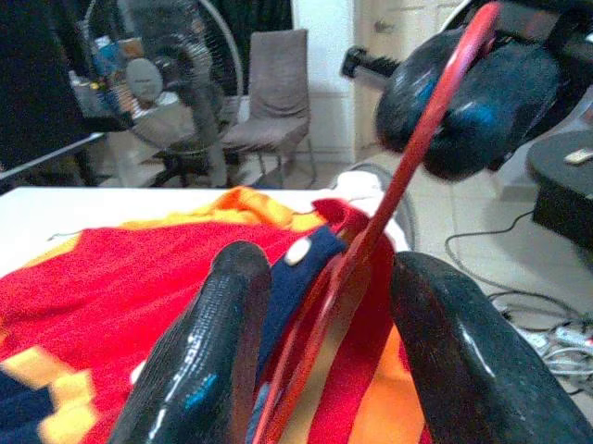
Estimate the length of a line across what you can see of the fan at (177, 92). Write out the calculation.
True size ≈ 39.8 cm
Edge pixels: (98, 92), (242, 92)
Size in the image = 242 - 98 = 144 px
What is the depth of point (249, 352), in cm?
7.1
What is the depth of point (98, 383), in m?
0.22
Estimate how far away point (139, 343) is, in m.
0.25
